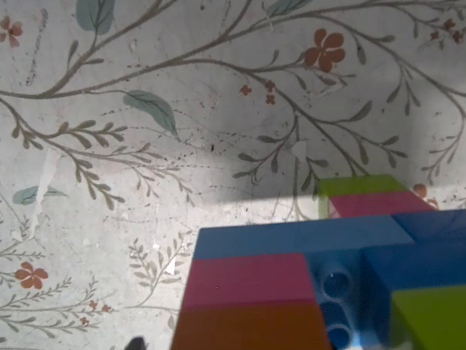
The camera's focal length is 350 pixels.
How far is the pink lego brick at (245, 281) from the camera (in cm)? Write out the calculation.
Actual span ≈ 3.0 cm
Edge pixels: (186, 285), (310, 277)
Apparent span = sqrt((310 - 186)^2 + (285 - 277)^2) = 124 px
Depth = focal length * actual span / apparent span = 350 * 3.0 / 124 = 8.5 cm
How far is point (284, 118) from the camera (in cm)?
14.7
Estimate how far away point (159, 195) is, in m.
0.155
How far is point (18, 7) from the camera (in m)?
0.136
